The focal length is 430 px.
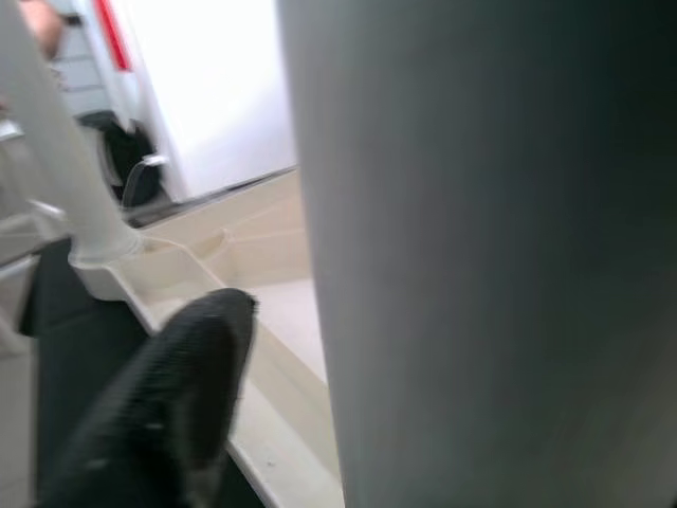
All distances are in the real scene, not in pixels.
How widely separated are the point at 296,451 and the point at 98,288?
237 mm

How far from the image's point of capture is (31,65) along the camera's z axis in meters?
0.30

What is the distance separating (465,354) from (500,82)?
40 mm

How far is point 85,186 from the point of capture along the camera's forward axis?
0.35 m

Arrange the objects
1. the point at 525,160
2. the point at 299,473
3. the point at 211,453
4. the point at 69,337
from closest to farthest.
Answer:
the point at 525,160, the point at 211,453, the point at 299,473, the point at 69,337

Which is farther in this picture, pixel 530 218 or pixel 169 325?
pixel 169 325

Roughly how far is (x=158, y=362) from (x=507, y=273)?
56mm

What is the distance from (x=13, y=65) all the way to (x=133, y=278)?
17.1cm

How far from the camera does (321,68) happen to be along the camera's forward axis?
2.57 inches

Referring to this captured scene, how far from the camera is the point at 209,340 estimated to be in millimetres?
79

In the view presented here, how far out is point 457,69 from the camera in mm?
71

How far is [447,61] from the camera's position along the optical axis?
0.215 feet

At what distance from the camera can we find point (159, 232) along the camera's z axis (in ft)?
1.20

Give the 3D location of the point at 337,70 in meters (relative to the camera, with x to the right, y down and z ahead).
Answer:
(0.000, -0.027, 0.064)

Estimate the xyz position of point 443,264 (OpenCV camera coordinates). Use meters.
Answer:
(0.015, 0.002, 0.060)

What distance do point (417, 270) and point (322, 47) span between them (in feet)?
0.12

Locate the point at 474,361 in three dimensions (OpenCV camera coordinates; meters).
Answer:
(0.021, 0.017, 0.065)

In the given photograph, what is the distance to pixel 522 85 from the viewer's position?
0.05m

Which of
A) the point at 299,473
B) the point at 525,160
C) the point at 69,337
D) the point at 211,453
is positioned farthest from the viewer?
the point at 69,337

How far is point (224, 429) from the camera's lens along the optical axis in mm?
79

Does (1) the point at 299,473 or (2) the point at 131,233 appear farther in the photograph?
(2) the point at 131,233

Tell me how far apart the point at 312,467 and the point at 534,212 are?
17.6 cm

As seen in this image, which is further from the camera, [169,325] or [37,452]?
[37,452]
